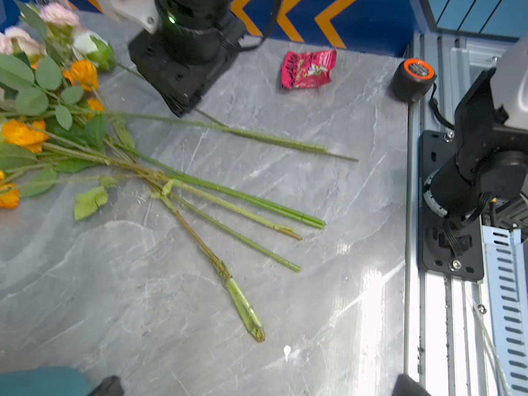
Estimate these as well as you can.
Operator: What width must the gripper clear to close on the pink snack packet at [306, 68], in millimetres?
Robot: roughly 80 millimetres
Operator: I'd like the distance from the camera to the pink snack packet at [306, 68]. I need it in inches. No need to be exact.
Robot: roughly 17 inches
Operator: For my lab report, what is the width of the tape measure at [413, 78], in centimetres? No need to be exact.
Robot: roughly 5 centimetres
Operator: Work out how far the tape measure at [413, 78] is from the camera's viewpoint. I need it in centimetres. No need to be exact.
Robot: roughly 40 centimetres
